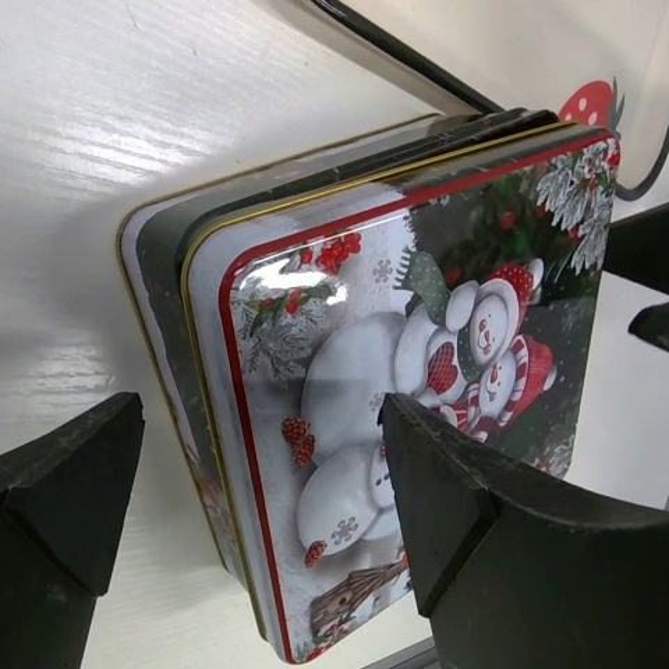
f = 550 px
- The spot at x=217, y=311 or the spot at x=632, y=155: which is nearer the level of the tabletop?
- the spot at x=632, y=155
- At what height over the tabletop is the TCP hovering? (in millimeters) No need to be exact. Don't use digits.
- fifty-eight millimetres
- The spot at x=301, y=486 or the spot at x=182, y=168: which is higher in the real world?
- the spot at x=301, y=486
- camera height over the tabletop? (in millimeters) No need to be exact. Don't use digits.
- one hundred seventy-two millimetres
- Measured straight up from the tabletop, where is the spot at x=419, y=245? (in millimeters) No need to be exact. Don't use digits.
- seventy millimetres
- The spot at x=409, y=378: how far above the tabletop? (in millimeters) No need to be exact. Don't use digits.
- sixty-eight millimetres
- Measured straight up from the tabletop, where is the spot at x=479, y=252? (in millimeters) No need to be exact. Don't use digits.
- seventy-two millimetres
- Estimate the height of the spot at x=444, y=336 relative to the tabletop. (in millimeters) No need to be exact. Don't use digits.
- sixty-nine millimetres
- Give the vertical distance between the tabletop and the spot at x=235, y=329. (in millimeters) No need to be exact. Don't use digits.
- sixty-seven millimetres
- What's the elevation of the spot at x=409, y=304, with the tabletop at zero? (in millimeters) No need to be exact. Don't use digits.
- sixty-nine millimetres
